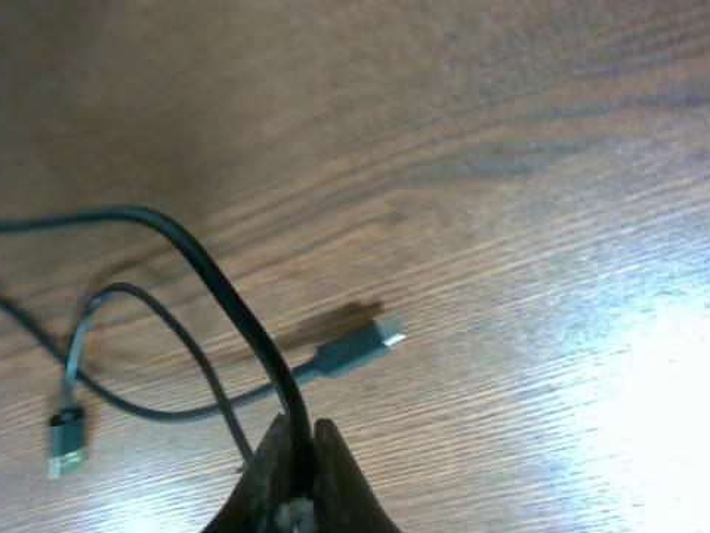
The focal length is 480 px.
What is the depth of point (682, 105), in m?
0.144
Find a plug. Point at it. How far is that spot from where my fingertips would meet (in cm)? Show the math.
Where the fingertips would meet: at (308, 441), depth ≈ 9.5 cm
Plug: at (68, 428), depth ≈ 20.2 cm
Ahead = object depth - fingertip depth = 20.2 - 9.5 = 10.7 cm
Right of the fingertips ≈ -10.2 cm
Down from the fingertips ≈ 3.5 cm
Straight-line distance = √(ahead² + right² + down²) = √(10.7² + (-10.2)² + 3.5²) = 15.2 cm
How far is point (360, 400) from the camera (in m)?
0.180
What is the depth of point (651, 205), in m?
0.150
